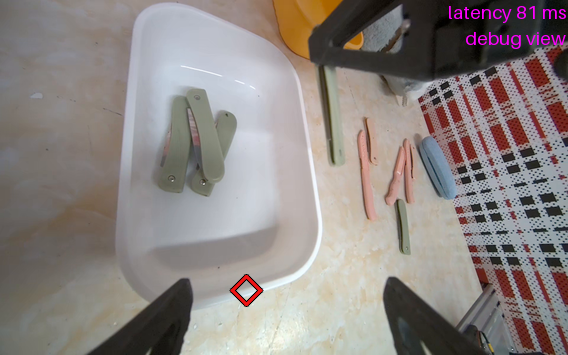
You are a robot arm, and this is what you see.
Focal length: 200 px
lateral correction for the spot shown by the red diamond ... 3.1 cm to the left
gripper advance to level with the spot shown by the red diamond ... 3.7 cm
